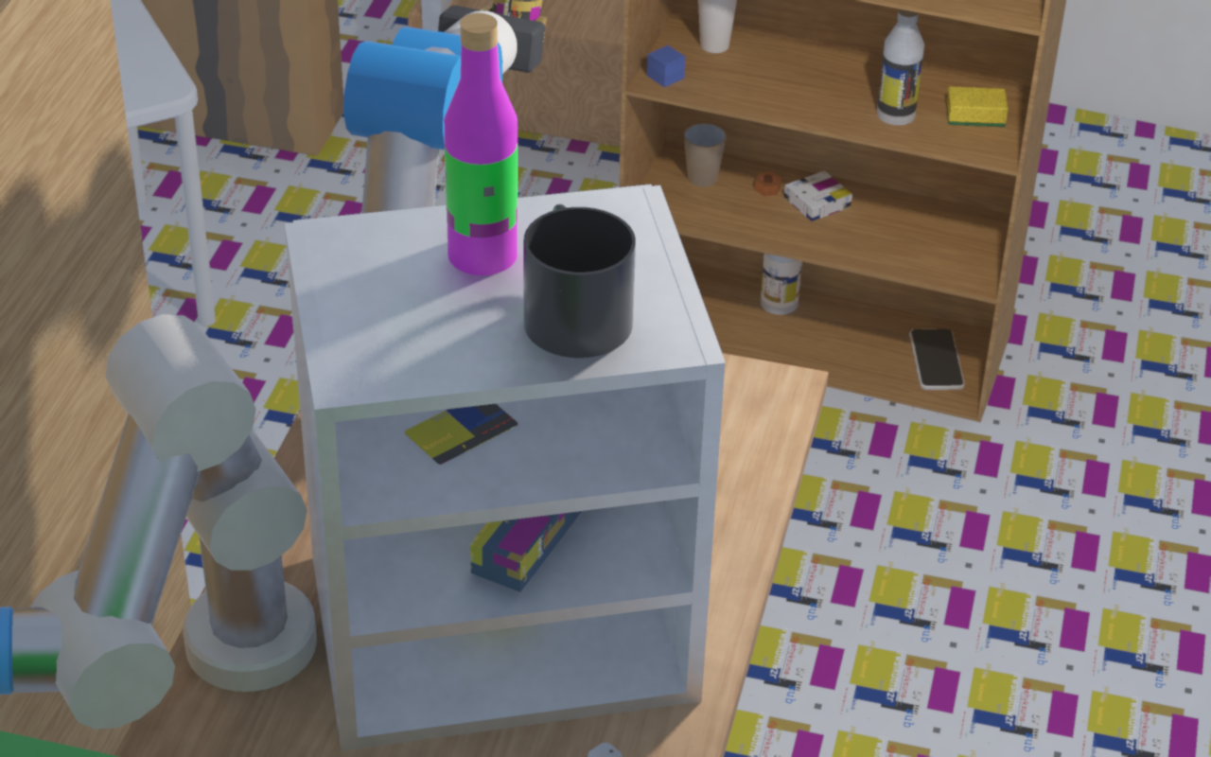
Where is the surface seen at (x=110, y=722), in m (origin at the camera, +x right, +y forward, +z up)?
(-0.416, 1.993, -0.289)

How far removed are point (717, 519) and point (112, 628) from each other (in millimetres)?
673

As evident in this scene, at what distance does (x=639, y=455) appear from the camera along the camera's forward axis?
2.041 meters

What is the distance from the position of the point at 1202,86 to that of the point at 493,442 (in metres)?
2.776

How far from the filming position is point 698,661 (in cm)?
216.2

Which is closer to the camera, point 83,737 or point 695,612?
point 695,612

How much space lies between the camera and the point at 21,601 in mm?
2550

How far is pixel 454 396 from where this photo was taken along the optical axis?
6.230ft

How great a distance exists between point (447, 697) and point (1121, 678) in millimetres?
1571

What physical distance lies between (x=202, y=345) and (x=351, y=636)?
0.282 meters

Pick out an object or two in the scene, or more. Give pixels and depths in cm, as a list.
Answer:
- mug (578,299): 189.5 cm

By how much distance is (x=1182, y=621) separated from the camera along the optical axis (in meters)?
3.549

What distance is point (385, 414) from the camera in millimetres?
1897

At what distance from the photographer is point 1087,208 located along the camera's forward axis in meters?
4.338

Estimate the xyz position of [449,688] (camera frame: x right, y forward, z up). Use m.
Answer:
(-0.143, 2.185, -0.285)

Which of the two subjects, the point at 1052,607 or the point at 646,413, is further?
the point at 1052,607

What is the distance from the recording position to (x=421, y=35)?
2430mm

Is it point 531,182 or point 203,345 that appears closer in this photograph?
point 203,345
